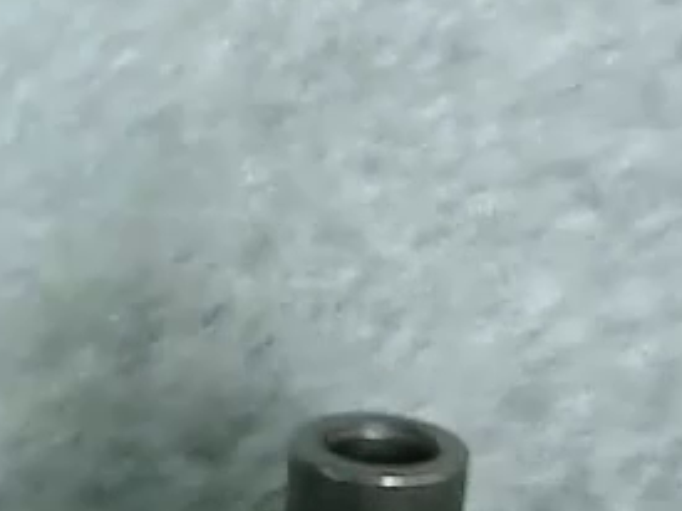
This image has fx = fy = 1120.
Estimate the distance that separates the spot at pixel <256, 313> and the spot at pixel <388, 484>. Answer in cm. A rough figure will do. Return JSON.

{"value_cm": 10}

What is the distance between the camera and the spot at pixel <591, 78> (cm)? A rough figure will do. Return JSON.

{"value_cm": 22}

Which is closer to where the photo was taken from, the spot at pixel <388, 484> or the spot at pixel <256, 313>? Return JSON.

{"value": "spot at pixel <388, 484>"}

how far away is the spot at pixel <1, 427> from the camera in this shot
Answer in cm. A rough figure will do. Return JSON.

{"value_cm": 21}

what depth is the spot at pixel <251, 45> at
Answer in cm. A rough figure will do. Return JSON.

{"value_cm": 24}

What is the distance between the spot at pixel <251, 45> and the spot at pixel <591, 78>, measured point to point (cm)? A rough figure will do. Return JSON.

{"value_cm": 7}

